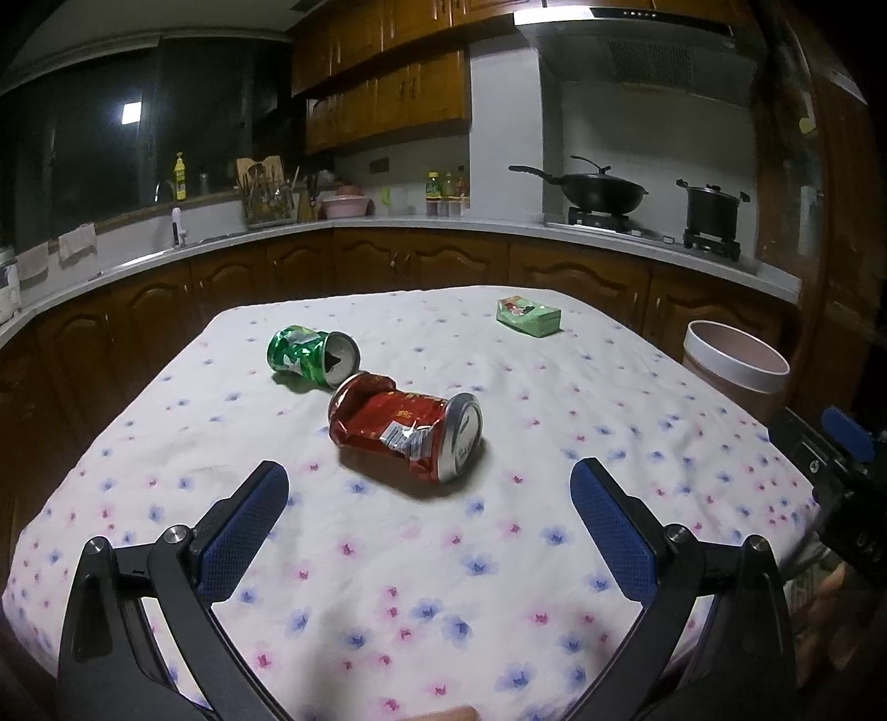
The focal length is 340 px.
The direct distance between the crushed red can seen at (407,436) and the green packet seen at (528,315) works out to 12.4 inches.
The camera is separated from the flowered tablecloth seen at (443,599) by 5.4 inches.
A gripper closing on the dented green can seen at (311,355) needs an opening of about 1.9 inches.
